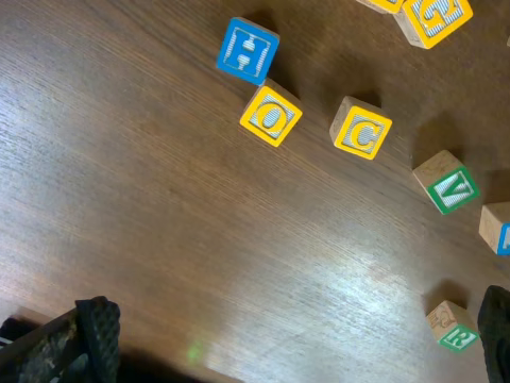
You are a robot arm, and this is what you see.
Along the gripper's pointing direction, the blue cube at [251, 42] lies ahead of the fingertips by 14.7 cm.
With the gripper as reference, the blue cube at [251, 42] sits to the left.
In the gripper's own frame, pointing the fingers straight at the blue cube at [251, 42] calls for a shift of 2.1 cm to the left and 6.3 cm up.
